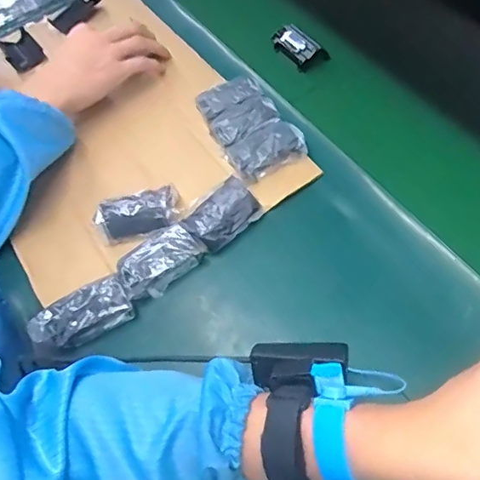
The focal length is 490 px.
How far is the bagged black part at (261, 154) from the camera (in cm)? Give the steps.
Endpoints: (233, 167), (301, 131)
True span ≈ 8.2 cm
Span in the image = √((301 - 233)² + (167 - 131)²) = 77 px
Distance from the camera = focal length · true span / span in the image = 490 · 8.2 / 77 = 52.2 cm
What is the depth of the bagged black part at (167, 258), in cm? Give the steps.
Endpoints: (125, 292), (193, 237)
True span ≈ 8.2 cm
Span in the image = √((193 - 125)² + (292 - 237)²) = 87 px
Distance from the camera = focal length · true span / span in the image = 490 · 8.2 / 87 = 46.2 cm
